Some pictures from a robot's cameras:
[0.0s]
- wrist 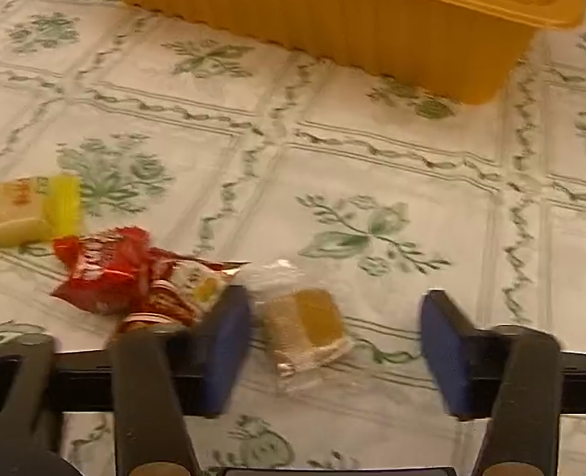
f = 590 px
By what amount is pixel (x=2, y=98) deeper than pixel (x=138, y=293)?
3.5 in
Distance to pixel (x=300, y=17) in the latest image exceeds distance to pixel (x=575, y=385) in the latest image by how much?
6.9 in
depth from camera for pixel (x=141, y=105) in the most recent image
9.9 in
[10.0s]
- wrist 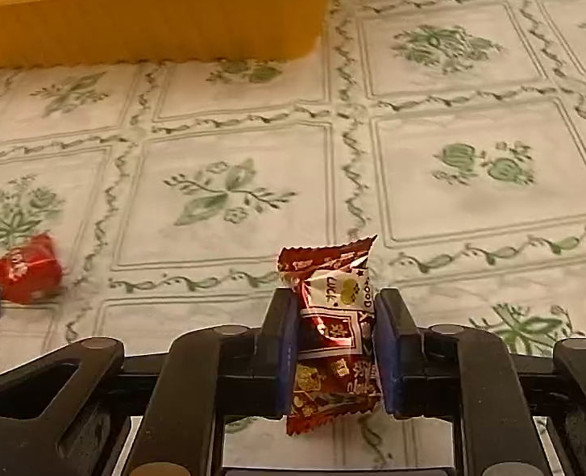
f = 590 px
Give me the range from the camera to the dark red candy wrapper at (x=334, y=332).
5.2 in
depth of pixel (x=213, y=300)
8.0 in
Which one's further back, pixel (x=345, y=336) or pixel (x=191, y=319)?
pixel (x=191, y=319)
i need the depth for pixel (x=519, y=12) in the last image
11.4 in
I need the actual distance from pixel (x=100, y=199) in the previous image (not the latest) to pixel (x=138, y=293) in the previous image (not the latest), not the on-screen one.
2.4 in
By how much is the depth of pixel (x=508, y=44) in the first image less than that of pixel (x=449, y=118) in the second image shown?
1.3 in
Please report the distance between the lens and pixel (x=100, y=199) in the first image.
8.3 in
